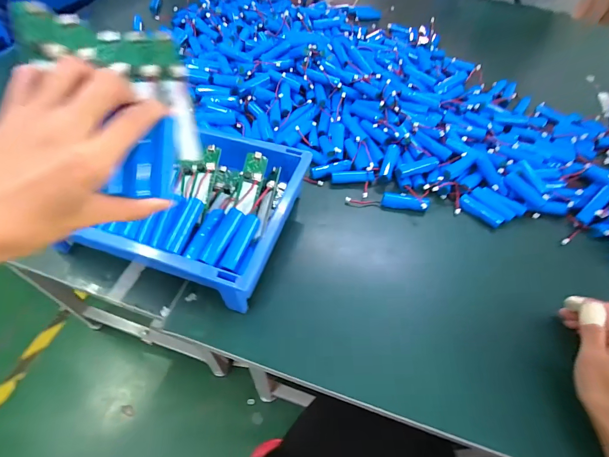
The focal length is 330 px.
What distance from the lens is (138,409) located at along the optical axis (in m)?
1.023

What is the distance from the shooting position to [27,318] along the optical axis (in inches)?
51.33

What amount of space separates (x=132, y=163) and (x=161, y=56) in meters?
0.113

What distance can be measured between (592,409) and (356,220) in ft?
1.092

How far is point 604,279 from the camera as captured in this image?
0.452 m

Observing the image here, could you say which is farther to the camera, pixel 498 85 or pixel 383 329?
pixel 498 85

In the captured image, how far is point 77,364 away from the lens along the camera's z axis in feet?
3.403

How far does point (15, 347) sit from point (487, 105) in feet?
5.690

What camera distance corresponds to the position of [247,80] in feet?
1.994

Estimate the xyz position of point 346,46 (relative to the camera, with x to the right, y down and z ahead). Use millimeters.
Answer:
(85, -368, 670)

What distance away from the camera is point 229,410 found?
1014 millimetres

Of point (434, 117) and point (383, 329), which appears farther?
point (434, 117)

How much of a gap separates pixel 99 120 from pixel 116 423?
3.666ft

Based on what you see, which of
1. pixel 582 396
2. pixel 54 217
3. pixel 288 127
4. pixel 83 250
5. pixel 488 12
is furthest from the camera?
pixel 488 12

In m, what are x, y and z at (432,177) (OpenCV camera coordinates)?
(0.199, -0.080, 0.517)

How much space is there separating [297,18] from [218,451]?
1.176m

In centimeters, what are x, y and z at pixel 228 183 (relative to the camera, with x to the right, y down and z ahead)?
(-10.1, -5.9, 44.2)

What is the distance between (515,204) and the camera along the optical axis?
486 millimetres

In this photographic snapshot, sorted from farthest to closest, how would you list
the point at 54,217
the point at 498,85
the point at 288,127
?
the point at 498,85
the point at 288,127
the point at 54,217

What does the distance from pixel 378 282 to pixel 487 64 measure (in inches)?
44.46

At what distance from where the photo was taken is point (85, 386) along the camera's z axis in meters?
1.023

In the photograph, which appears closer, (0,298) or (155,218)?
(155,218)

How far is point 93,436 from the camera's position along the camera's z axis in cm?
98.4
